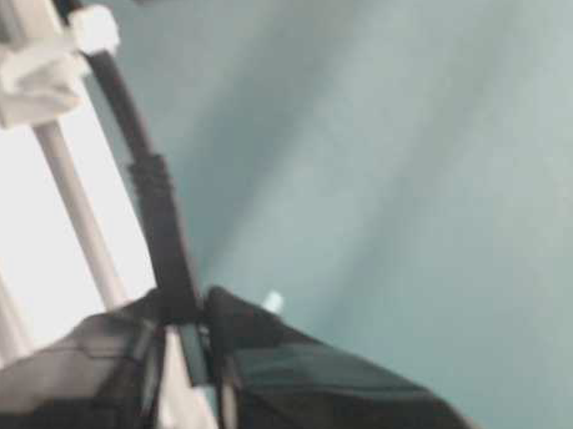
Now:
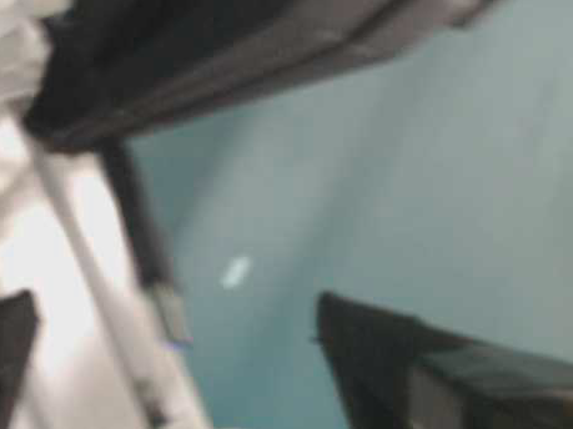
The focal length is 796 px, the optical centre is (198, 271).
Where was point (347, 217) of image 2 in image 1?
[388, 250]
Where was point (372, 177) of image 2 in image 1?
[416, 207]
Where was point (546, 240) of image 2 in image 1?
out of view
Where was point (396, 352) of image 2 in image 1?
on the gripper
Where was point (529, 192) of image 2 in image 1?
out of view
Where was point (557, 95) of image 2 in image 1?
out of view
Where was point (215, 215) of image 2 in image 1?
[250, 246]
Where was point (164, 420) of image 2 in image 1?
out of view
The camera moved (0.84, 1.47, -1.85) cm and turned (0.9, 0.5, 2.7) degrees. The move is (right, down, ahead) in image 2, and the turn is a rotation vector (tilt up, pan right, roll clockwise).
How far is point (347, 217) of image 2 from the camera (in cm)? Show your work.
In image 1: (388, 250)
Lens distortion: small
With the camera's turn undone = (388, 250) rotated by (-0.9, -0.5, -2.7) degrees = (380, 254)
Shift in y = 254 - 217 = 37 px
Pixels from centre = 254 - 271 = -17 px
Depth = (focal length * move down - pixels from centre * move ahead) / shift = (796 * 1.47 - (-17) * (-1.85)) / 37 = (1170.12 - 31.45) / 37 = 1138.67 / 37 = 30.8 cm
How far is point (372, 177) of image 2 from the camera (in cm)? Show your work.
In image 1: (416, 207)
Lens distortion: small
With the camera's turn undone = (416, 207) rotated by (-0.9, -0.5, -2.7) degrees = (405, 210)
Shift in x = 405 - 372 = 33 px
Pixels from centre = 405 - 198 = 207 px
Depth = (focal length * move right - pixels from centre * move ahead) / shift = (796 * 0.84 - 207 * (-1.85)) / 33 = (668.64 - (-382.95)) / 33 = 1051.59 / 33 = 31.9 cm
